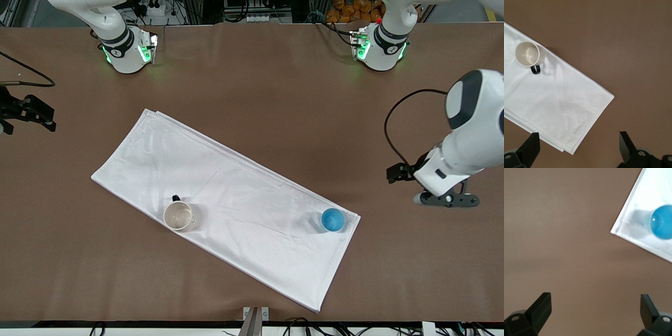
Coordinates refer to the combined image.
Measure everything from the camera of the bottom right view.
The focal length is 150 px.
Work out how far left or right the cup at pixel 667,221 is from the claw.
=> My estimate is 166 millimetres right.
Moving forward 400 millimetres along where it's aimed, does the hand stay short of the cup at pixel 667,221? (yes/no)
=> no
